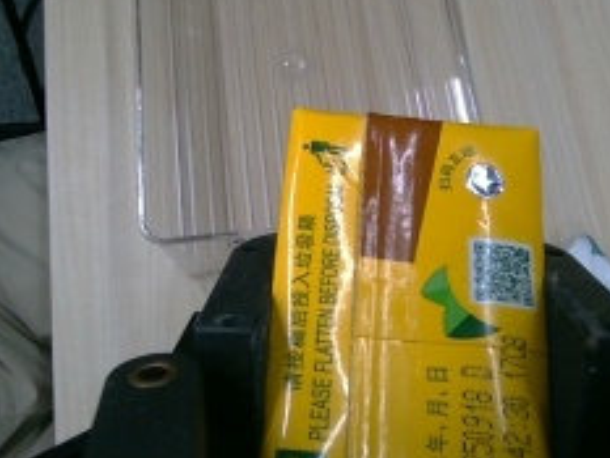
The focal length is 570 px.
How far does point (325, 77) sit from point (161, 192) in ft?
0.403

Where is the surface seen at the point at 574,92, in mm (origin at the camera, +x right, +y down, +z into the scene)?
(173, -87, 354)

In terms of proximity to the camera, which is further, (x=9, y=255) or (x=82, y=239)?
(x=9, y=255)

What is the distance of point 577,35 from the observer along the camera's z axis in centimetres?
36.7

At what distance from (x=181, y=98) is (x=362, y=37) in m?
0.120

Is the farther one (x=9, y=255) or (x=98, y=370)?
(x=9, y=255)

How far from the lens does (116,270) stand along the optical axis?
1.038 ft

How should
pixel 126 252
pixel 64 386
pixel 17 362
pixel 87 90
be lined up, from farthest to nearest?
1. pixel 17 362
2. pixel 87 90
3. pixel 126 252
4. pixel 64 386

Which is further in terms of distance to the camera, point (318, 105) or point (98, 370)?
point (318, 105)

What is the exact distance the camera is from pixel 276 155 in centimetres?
33.9

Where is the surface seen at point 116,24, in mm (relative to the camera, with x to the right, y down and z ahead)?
(-117, -127, 362)

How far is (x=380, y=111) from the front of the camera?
13.74 inches

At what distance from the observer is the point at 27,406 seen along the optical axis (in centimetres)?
38.8

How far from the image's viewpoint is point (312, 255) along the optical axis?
8.4cm

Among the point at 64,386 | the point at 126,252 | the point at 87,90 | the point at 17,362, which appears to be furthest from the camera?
the point at 17,362

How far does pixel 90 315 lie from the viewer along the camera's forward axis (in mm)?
309

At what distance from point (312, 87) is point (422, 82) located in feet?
0.227

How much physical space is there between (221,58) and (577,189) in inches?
9.15

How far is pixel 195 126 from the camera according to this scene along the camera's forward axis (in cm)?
34.4

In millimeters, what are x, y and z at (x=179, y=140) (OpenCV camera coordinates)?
(-73, -52, 341)

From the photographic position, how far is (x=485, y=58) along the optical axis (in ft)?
1.182

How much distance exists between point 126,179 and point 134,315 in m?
0.079

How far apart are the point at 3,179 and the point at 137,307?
0.184 metres
